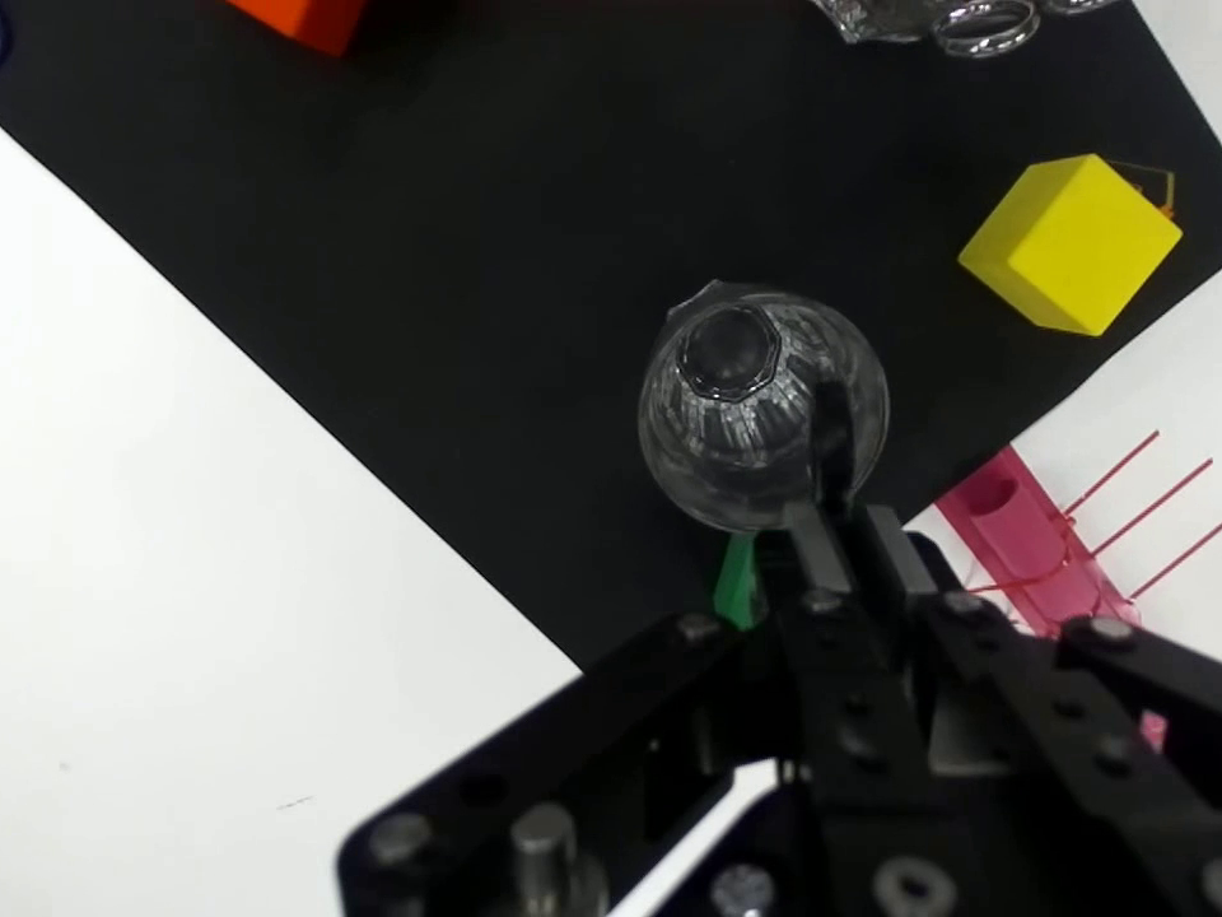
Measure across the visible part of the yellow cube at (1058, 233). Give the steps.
Physical size ≈ 6.4 cm
Opposite edges: (1008, 193), (1133, 294)
Size in the image = √((1133 − 1008)² + (294 − 193)²) = 161 px
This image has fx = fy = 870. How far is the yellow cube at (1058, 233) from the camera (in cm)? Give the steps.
Depth = focal length × physical size ÷ size in the image = 870 × 6.4 ÷ 161 = 34.6 cm
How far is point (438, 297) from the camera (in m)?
0.375
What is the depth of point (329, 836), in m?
0.458
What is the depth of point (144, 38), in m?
0.341
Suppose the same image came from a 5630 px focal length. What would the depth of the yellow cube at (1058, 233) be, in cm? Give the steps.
Depth = focal length × physical size ÷ size in the image = 5630 × 6.4 ÷ 161 = 223.8 cm
